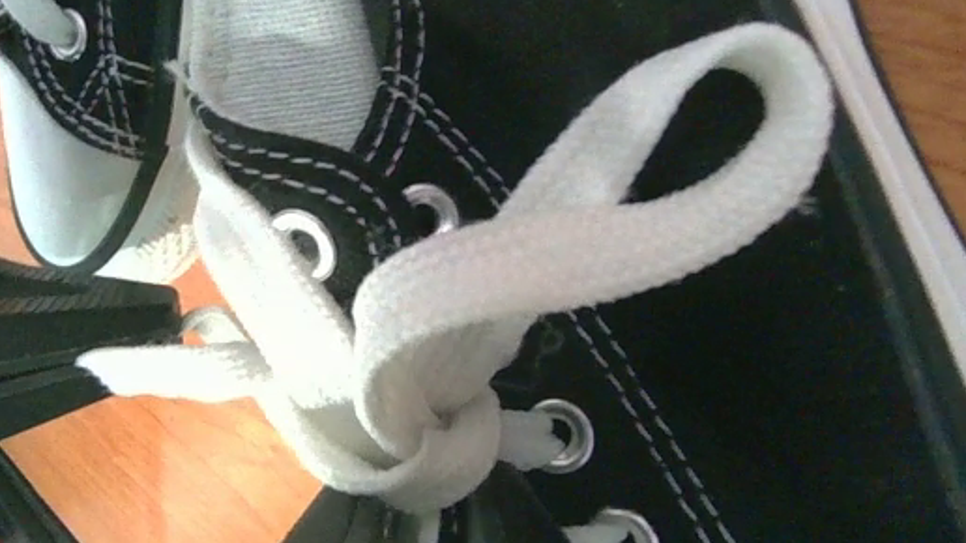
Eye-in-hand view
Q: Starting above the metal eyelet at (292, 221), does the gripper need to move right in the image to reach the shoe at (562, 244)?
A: yes
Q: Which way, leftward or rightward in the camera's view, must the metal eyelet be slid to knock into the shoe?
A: rightward
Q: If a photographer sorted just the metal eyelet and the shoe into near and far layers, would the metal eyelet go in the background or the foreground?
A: the background
